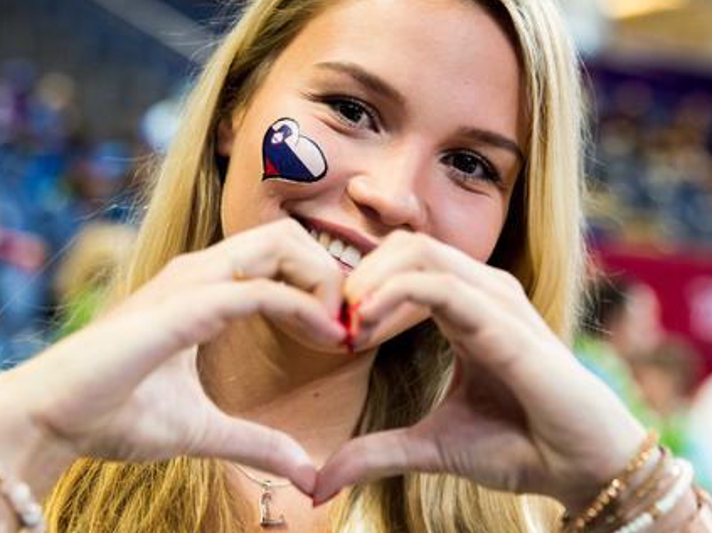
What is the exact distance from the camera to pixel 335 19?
1255 mm

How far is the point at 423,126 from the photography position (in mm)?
1165

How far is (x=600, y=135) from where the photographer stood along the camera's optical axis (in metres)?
12.5

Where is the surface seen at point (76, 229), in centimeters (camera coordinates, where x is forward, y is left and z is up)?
(698, 160, 21)

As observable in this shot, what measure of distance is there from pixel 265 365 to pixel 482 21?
0.42 metres

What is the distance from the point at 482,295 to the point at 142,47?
9.89 metres

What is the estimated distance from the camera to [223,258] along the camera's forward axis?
3.07ft

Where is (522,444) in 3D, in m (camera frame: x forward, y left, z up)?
(1.03, -0.14, -0.15)

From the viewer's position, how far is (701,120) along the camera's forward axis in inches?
562

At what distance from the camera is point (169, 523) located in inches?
48.0

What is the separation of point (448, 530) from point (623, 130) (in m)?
11.6

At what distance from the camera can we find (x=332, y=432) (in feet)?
4.37

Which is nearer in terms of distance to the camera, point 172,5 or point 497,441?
point 497,441

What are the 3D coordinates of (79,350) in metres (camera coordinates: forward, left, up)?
(0.89, 0.20, -0.06)

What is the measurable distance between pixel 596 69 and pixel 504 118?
45.8 feet

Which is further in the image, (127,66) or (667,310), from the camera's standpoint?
(127,66)

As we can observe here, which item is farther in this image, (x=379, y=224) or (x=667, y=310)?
(x=667, y=310)

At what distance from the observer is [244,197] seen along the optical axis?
122cm

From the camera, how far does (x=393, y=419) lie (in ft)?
4.62

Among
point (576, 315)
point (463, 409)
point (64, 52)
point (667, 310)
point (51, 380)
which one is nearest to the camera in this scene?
point (51, 380)

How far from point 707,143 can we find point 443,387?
13.6 meters

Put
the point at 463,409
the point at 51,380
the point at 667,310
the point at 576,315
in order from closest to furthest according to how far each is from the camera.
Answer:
the point at 51,380
the point at 463,409
the point at 576,315
the point at 667,310

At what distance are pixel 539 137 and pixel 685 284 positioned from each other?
23.6 feet
